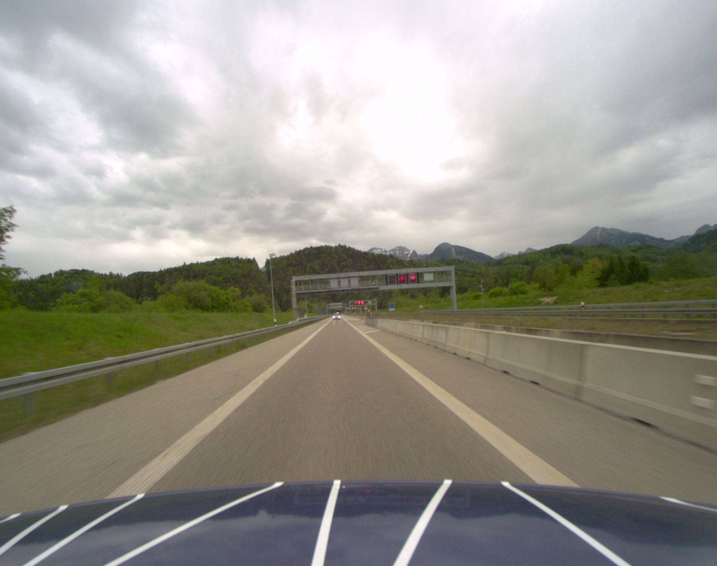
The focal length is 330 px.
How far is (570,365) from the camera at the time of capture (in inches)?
218

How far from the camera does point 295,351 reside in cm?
1445

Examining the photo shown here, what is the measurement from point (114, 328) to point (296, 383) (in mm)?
13311

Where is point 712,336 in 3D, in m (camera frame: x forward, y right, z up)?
(6.93, 6.99, -1.09)

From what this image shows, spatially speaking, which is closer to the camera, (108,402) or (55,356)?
(108,402)

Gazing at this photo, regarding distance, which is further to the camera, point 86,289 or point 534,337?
point 86,289

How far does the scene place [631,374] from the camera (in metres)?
4.38

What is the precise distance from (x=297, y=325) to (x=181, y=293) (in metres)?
14.8

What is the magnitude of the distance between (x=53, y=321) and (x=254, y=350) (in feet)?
27.2

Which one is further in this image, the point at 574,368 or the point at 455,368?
the point at 455,368

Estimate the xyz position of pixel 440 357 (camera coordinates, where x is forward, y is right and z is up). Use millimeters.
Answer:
(11417, 2786, -2598)

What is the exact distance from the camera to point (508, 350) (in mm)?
7631

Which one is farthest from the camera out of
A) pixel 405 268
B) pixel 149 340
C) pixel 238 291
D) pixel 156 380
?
pixel 405 268

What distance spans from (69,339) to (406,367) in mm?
13144

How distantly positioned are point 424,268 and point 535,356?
2260 inches

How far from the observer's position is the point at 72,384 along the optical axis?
5629 mm

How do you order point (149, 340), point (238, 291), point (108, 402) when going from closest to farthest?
point (108, 402) → point (149, 340) → point (238, 291)

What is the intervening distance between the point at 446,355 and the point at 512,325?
3.26 metres

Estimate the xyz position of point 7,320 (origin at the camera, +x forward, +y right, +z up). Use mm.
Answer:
(11533, -13417, -1388)

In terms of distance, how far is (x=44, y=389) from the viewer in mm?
5090

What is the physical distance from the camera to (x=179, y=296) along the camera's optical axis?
128ft

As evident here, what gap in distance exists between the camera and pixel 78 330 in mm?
13299

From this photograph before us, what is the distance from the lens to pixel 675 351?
248 inches
